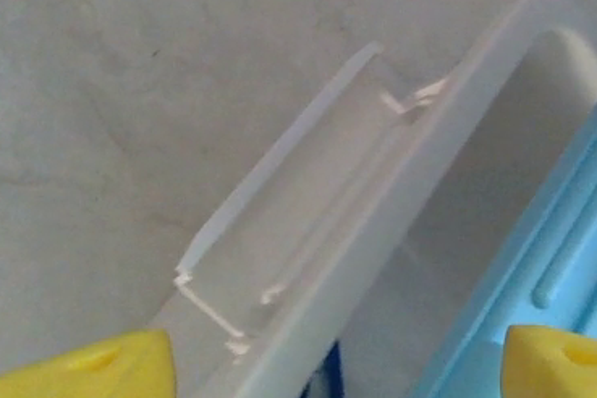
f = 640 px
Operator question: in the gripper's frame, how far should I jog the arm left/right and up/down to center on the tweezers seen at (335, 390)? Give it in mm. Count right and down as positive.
[2, 202]

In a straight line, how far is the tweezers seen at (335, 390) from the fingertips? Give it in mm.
263

